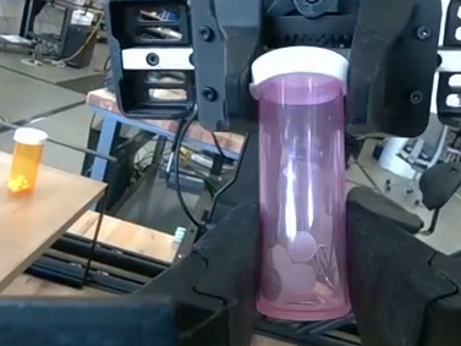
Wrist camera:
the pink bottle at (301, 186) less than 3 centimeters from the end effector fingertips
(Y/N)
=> Y
